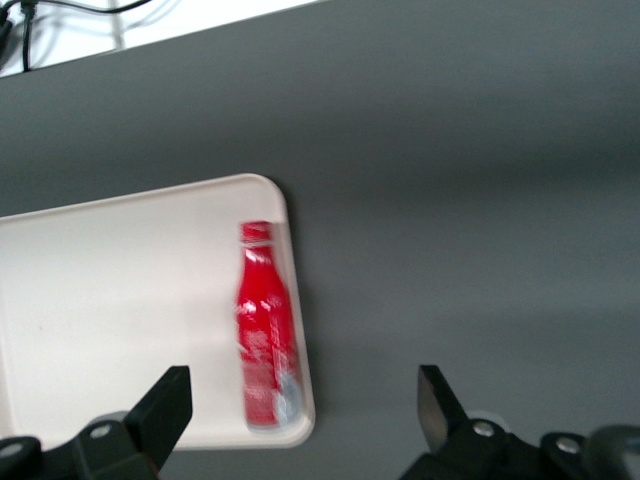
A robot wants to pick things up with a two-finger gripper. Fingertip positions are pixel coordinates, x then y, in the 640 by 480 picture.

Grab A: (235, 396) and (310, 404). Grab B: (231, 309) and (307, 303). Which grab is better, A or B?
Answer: B

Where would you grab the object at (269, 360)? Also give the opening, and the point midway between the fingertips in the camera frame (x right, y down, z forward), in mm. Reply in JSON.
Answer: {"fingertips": [[229, 323], [315, 330]], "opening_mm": 86, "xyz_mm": [-52, 84, 374]}

